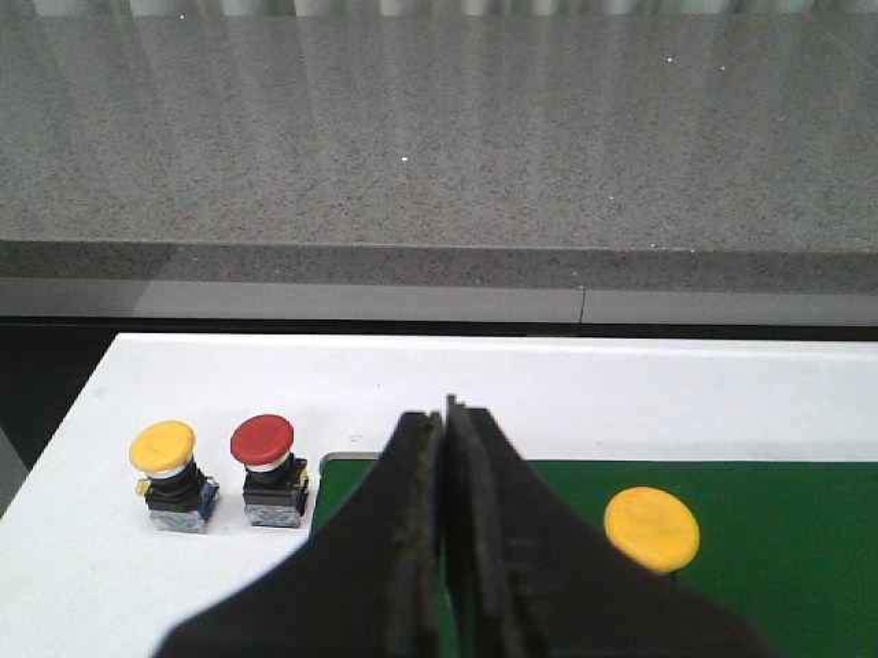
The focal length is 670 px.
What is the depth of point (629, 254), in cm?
53.0
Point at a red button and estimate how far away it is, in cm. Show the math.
Location: (264, 437)
Edges: (231, 440), (292, 440)
Size in pixels = 292 - 231 = 61 px
Real size ~ 3.8 cm
Distance from the camera = focal length * real size / size in pixels = 670 * 3.8 / 61 = 41.7 cm
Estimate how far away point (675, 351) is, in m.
0.575
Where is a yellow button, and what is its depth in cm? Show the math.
Location: (650, 527)
Edges: (610, 502), (695, 553)
Size in pixels = sqrt((695 - 610)**2 + (553 - 502)**2) = 99 px
Real size ~ 4.2 cm
Distance from the camera = focal length * real size / size in pixels = 670 * 4.2 / 99 = 28.4 cm
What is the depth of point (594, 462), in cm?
39.7
